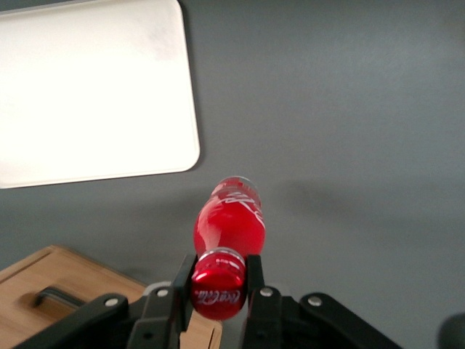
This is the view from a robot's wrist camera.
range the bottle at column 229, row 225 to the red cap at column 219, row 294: 5.0 cm.
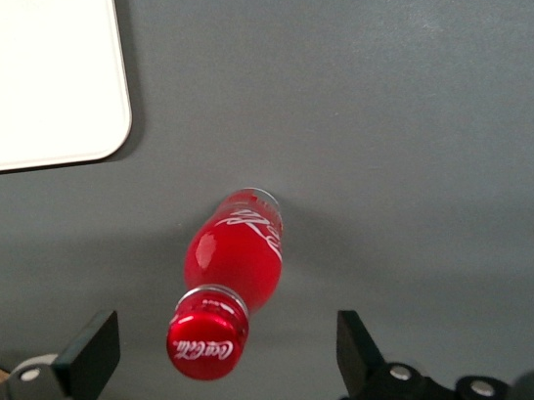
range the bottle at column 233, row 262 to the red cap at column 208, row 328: 4.3 cm.
